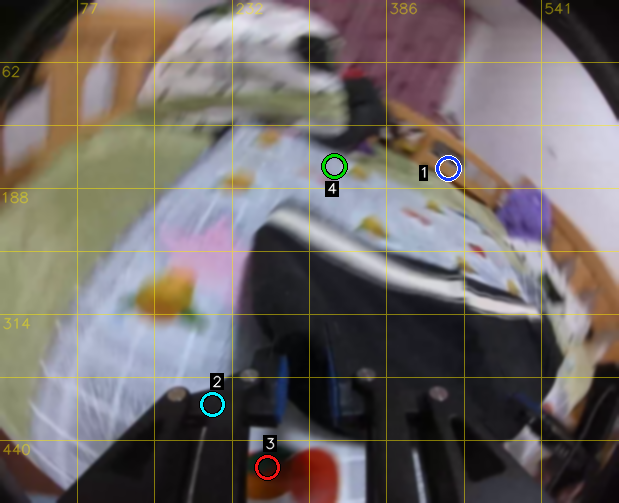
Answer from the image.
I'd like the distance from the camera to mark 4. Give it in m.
About 0.534 m from the camera.
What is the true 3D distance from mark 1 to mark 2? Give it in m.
My estimate is 1.416 m.
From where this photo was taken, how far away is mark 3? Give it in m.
Mark 3 sits about 0.116 m away.
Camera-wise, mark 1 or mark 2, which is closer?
Mark 2, I think.
